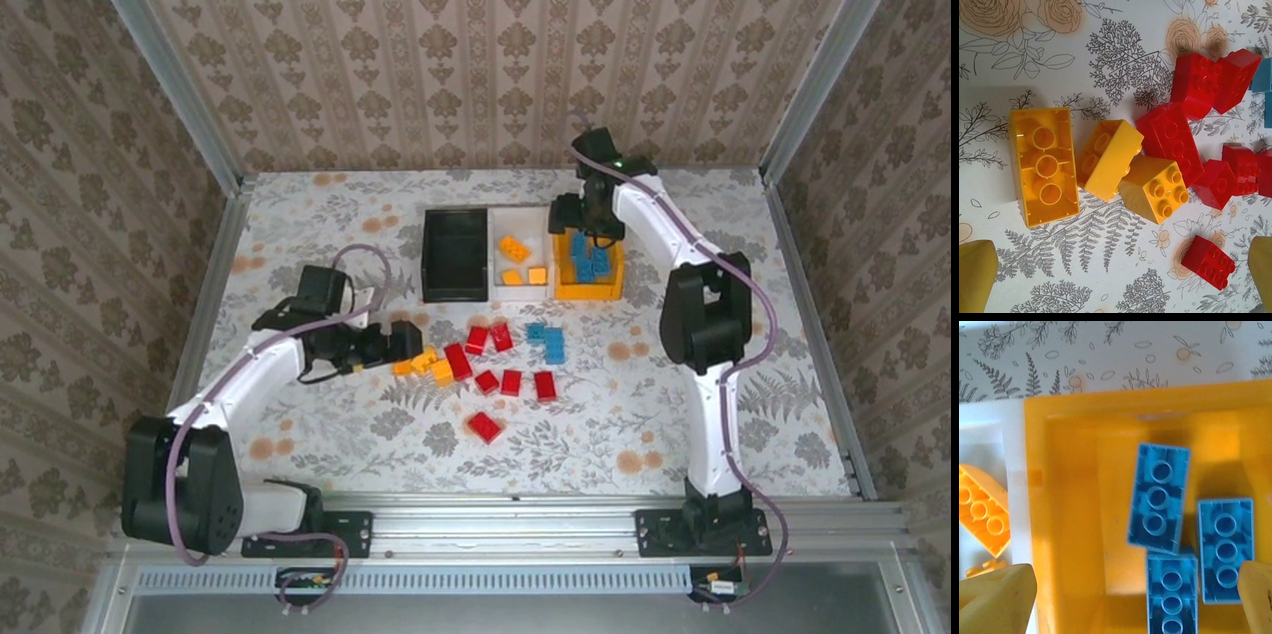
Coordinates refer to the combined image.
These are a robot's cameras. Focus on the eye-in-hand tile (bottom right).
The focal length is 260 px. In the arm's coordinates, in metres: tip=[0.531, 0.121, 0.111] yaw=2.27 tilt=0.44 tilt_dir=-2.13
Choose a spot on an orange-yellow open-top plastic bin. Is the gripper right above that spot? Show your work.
Orange-yellow open-top plastic bin: at (1171, 389)
Going straight down, the gripper lands at: (1149, 536)
Error right in the image: about 0.014 m
Error up in the image: about 0.069 m
Image right, in the arm's axes = (cos(yaw), sin(yaw)) = (cos(2.27), sin(2.27)) = (-0.644, 0.765)
Image up, in the arm's axes = (-sin(yaw), cos(yaw)) = (-0.765, -0.644)
Move = error right * image right + error up * image up = 0.014 * (-0.644, 0.765) + 0.069 * (-0.765, -0.644) = (-0.062, -0.034) m
Target = tip + move = (0.531, 0.121) + (-0.062, -0.034) = (0.469, 0.087) m
Length of the move = sqrt((-0.062)^2 + (-0.034)^2) = 0.071 m
Lined up (within 0.02 m)? 0.071 >= 0.02, so no
